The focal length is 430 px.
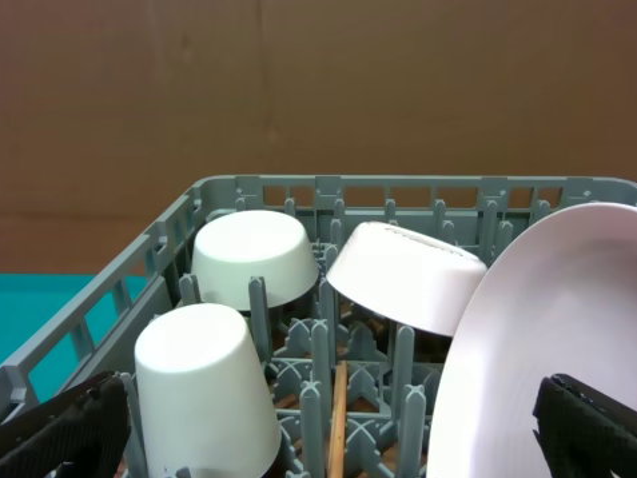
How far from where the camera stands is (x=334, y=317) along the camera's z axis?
332 mm

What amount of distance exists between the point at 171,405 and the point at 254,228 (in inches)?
8.19

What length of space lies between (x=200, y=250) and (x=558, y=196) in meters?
0.399

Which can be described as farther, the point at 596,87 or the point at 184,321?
the point at 596,87

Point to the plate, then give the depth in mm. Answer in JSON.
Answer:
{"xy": [590, 319], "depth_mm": 182}

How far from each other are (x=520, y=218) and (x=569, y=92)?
17.6 centimetres

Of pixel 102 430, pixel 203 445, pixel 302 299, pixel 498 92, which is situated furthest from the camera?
pixel 498 92

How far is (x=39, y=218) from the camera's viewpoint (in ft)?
2.307

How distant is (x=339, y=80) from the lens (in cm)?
55.4

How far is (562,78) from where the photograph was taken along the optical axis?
51.8 cm

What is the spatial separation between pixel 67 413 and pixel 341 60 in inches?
21.17

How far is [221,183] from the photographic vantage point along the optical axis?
1.694ft

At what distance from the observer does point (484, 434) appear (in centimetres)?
22.4

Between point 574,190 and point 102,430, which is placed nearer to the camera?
point 102,430

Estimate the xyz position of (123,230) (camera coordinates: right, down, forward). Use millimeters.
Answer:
(-287, -13, 647)

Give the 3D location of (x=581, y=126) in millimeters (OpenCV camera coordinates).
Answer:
(336, -144, 538)

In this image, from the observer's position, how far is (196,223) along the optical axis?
48.2 centimetres

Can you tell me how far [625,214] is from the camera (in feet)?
0.481
